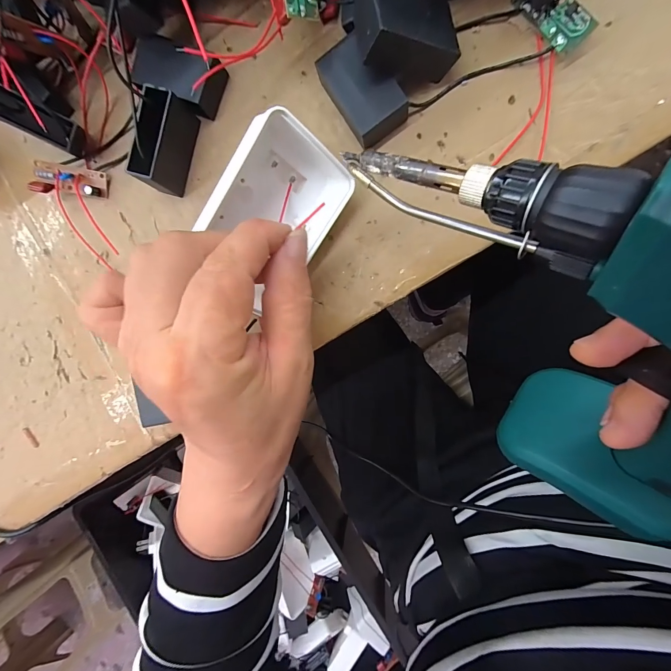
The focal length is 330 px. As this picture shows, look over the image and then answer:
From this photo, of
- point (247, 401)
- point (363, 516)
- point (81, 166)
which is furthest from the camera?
point (363, 516)

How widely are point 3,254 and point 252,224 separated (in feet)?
0.762

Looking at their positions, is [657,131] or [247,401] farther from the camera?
[657,131]

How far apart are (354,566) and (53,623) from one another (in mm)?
1497

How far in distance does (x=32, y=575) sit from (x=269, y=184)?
4.749 feet

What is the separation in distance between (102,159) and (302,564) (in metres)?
0.521

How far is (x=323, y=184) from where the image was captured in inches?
7.27

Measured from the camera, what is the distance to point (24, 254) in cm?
23.0

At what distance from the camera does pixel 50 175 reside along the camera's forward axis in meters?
0.206

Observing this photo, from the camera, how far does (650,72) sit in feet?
0.529

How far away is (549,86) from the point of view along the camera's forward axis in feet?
0.557

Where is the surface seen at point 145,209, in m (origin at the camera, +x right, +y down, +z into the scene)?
(-0.124, -0.083, 0.213)

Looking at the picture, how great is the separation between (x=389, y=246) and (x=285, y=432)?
118 millimetres

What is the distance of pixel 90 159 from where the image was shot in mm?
214

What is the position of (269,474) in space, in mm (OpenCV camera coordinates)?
(-30, 64, 150)

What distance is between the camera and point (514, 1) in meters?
0.168

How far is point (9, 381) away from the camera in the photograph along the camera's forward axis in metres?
0.233

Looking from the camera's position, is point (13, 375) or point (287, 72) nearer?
point (287, 72)

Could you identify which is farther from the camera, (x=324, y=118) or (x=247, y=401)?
(x=324, y=118)

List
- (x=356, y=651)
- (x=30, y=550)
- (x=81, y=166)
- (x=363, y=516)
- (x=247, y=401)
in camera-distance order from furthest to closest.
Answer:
1. (x=30, y=550)
2. (x=356, y=651)
3. (x=363, y=516)
4. (x=81, y=166)
5. (x=247, y=401)

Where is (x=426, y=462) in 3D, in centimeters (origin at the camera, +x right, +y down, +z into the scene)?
(9.3, 13.0, 33.4)

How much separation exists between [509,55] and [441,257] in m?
0.110

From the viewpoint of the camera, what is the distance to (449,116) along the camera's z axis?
179 millimetres
